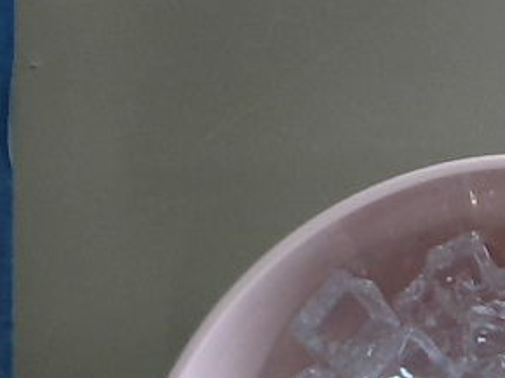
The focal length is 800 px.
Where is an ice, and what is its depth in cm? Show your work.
Location: (347, 323)
Endpoints: (318, 360), (378, 289)
Apparent size = sqrt((378 - 318)^2 + (360 - 289)^2) = 93 px
Real size: about 2.8 cm
Depth = focal length * real size / apparent size = 800 * 2.8 / 93 = 24.1 cm
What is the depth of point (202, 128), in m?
0.307
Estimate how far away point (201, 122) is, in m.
0.308
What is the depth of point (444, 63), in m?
0.308
